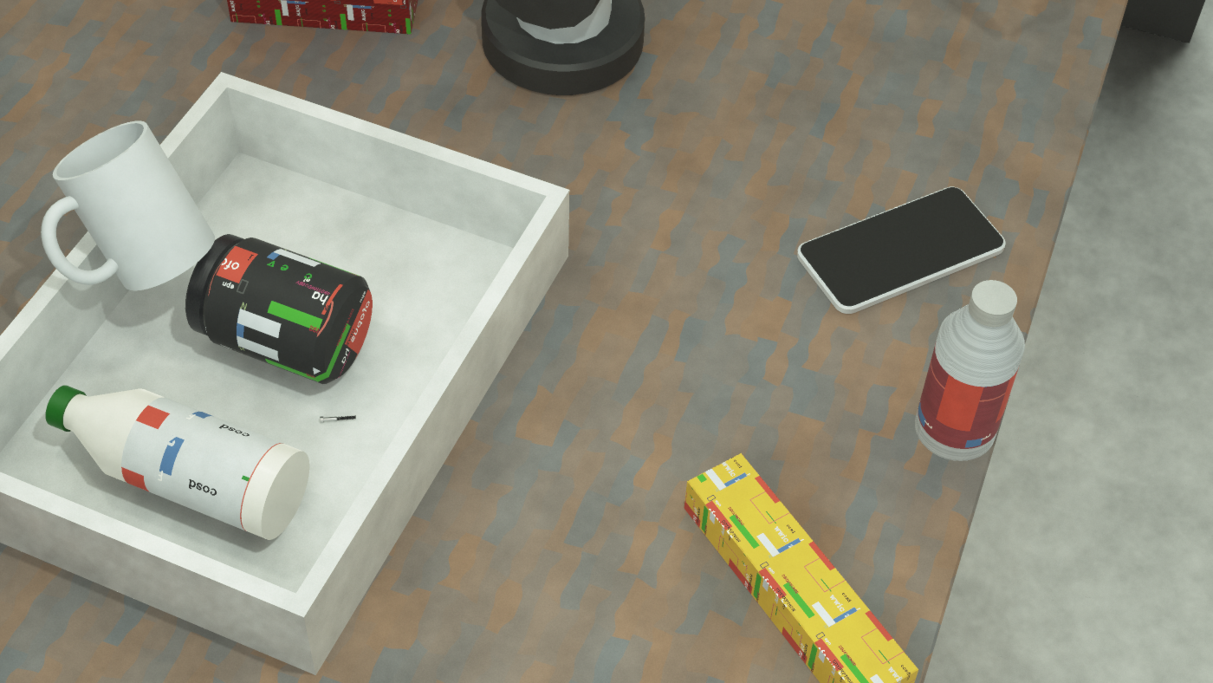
1. how far between pixel (320,329) and the bottle located at (971,374)
[A] 0.06 metres
[B] 0.22 metres
[C] 0.11 metres
[D] 0.45 metres
D
2. Measure the phone located at (900,250) to pixel (543,44), straight line.
[A] 1.14 metres
[B] 0.35 metres
[C] 2.08 metres
[D] 0.63 metres
B
3. How far is the bottle located at (971,374) from me, looking through this camera?
[A] 2.44 metres
[B] 1.22 metres
B
4. From the camera, how far is the jar located at (279,307)?
[A] 2.23 metres
[B] 3.92 metres
[C] 1.27 metres
C
5. Measure how far the jar located at (279,307) and the mug located at (127,210) are from each other.
[A] 0.23 metres
[B] 0.82 metres
[C] 0.43 metres
[D] 0.12 metres
D
